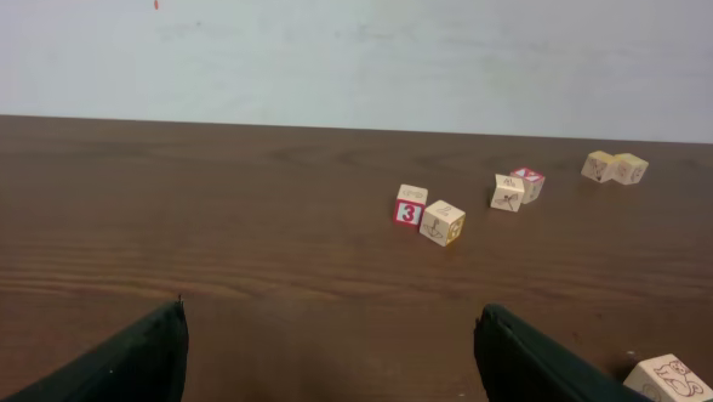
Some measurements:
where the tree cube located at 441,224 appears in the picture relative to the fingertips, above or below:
Above
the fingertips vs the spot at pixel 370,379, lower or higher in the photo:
Higher
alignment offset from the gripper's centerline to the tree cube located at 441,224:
Right by 0.106m; down by 0.128m
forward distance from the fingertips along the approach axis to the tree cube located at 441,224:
0.253m
